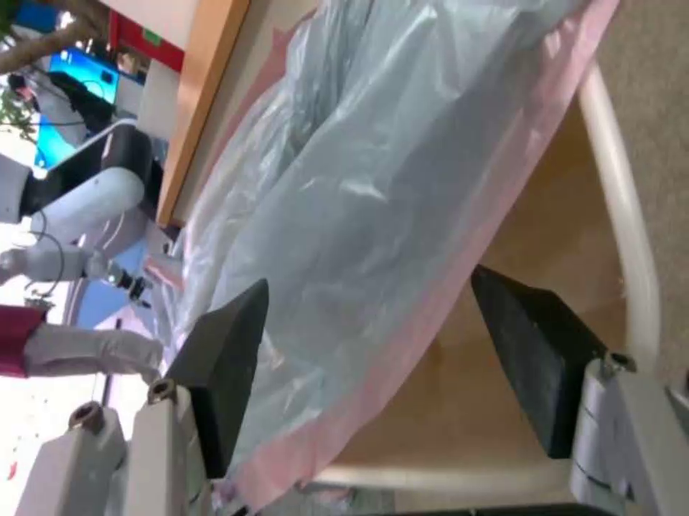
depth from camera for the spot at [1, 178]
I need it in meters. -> Around 1.27 m.
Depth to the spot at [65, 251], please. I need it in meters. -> Around 1.28 m.
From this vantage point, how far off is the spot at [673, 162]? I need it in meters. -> Around 0.40 m.
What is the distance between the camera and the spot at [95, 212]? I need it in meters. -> Around 1.30 m.
